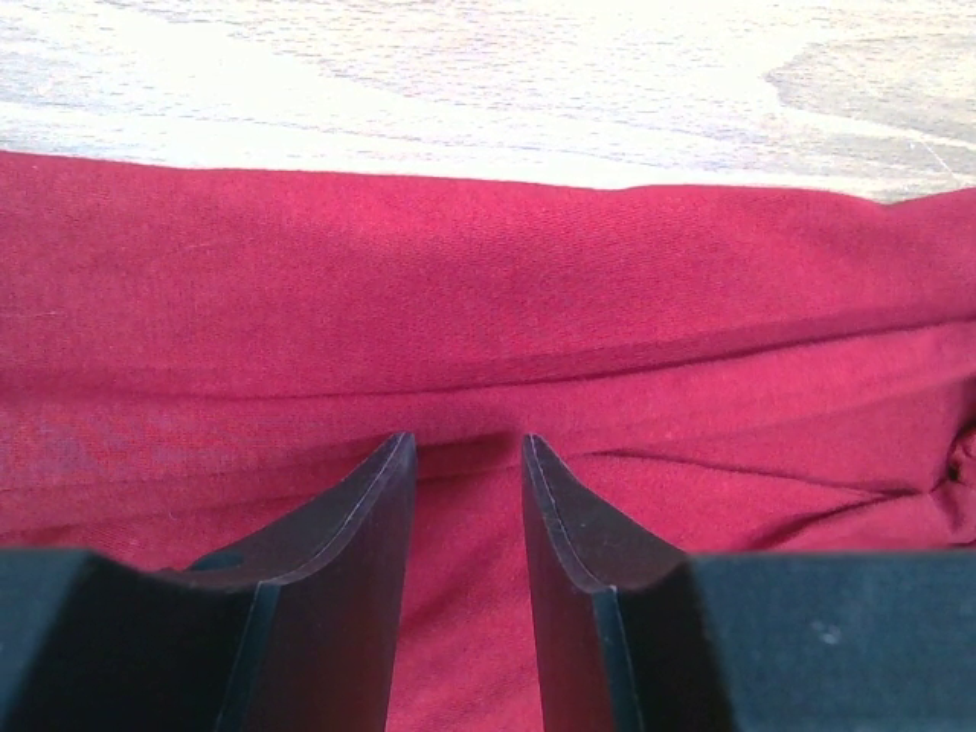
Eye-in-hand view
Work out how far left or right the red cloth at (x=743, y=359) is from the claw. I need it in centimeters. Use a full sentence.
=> The left-right offset of the red cloth at (x=743, y=359) with respect to the end effector is 8.7 centimeters right.
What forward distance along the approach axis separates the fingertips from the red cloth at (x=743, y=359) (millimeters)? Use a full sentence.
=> Ignoring sideways offset, the red cloth at (x=743, y=359) is ahead of the fingertips along the approach axis by 44 millimeters.
